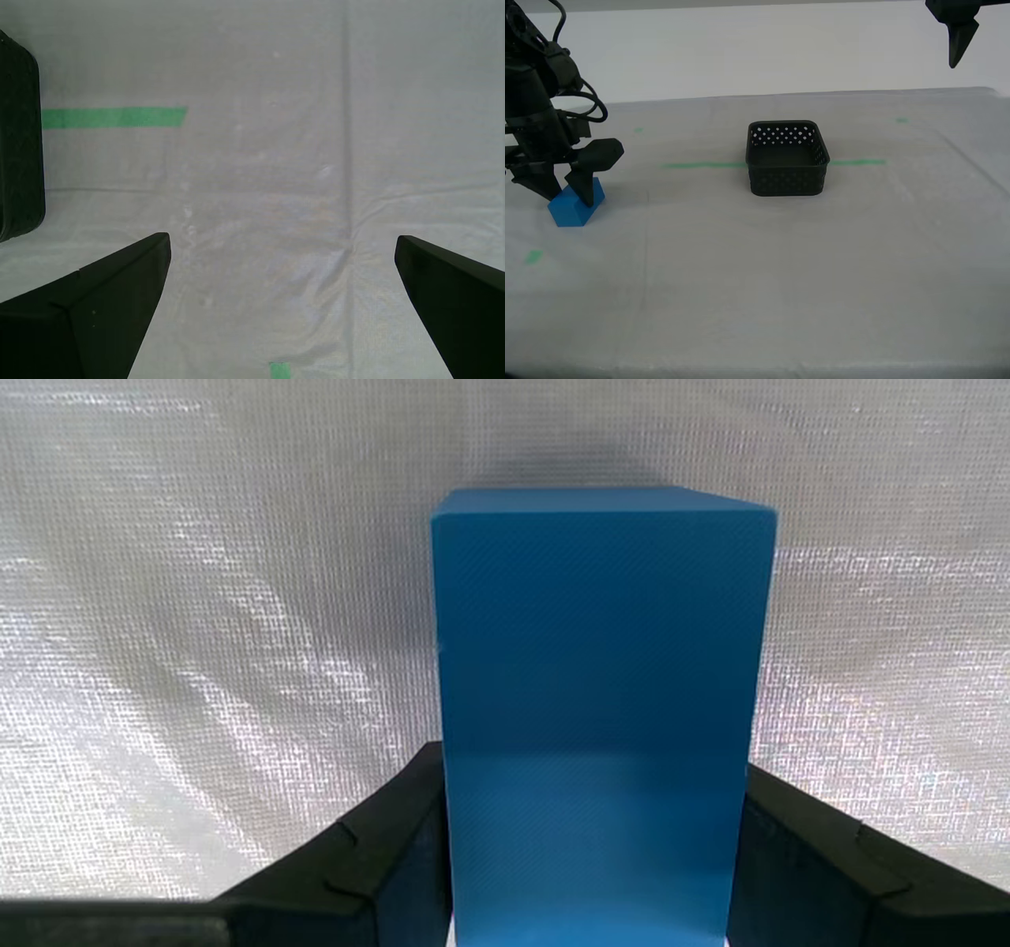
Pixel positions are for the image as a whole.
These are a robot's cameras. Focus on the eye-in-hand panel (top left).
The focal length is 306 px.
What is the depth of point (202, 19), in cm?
30.4
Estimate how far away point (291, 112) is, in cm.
31.3
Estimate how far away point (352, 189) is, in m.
0.321
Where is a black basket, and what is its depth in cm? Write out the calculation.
Position in the image: (18, 143)
Opposite edges: (22, 47), (22, 233)
Span in pixels = 233 - 47 = 186 px
Actual span: about 16.9 cm
Distance = focal length * actual span / span in pixels = 306 * 16.9 / 186 = 27.8 cm
